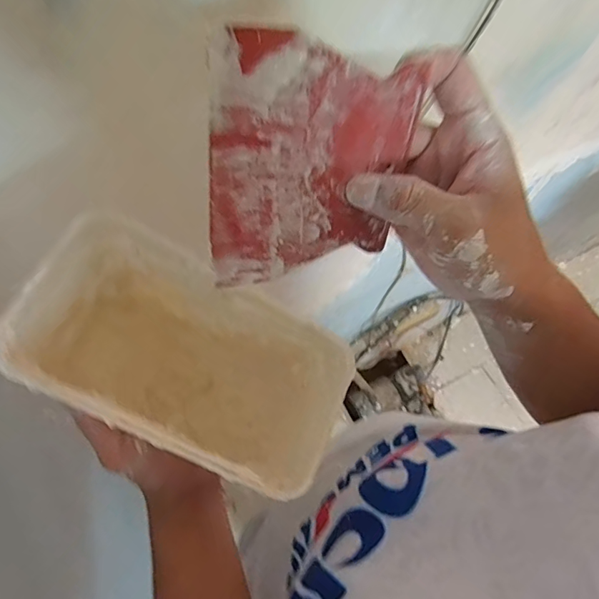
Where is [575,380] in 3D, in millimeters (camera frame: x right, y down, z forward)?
(189, 56, 321)

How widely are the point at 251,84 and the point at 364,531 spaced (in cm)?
27.0

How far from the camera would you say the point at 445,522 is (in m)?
0.257

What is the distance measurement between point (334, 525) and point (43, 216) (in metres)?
0.336

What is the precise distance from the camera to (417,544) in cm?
25.6

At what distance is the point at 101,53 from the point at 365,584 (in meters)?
0.361

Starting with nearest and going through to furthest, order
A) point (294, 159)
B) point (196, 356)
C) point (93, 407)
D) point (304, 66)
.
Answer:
point (304, 66) < point (294, 159) < point (93, 407) < point (196, 356)

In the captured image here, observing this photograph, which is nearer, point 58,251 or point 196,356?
point 58,251

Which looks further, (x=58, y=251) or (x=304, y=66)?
(x=58, y=251)

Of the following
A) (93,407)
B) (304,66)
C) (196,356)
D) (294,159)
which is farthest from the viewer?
(196,356)

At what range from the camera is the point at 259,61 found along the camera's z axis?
19.0cm

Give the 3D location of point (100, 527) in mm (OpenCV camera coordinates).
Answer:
(-218, 249, 511)

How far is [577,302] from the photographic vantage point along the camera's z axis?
11.66 inches

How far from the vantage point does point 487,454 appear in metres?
0.270

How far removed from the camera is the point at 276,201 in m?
0.232

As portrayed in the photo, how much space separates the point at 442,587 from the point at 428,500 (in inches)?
2.69

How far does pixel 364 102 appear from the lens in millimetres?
220

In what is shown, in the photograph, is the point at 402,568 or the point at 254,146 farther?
the point at 402,568

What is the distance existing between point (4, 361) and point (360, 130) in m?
0.219

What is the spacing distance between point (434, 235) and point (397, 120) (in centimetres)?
6.1

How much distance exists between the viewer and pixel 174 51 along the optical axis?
315mm

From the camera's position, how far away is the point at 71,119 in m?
0.333

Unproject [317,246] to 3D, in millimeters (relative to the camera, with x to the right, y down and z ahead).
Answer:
(10, -30, 260)
